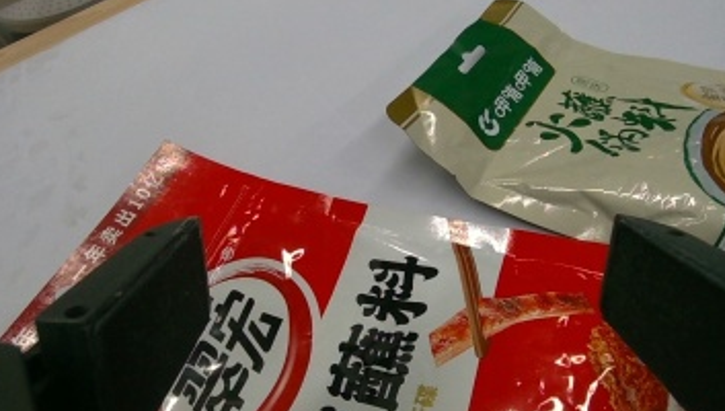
Q: What's the depth of the spot at (385,274) in this frame? A rough figure will do.
A: 16 cm
Q: From this vantage point, how far off is the spot at (134,56)? A rough figure will do.
A: 30 cm
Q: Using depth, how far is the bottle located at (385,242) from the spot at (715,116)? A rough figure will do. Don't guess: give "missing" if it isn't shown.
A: missing
Q: Work out how far the red sachet located at (383,372) is from the camera's viewpoint. A rough figure will do. Don't guess: give "missing" if it isn't shown.
A: 14 cm
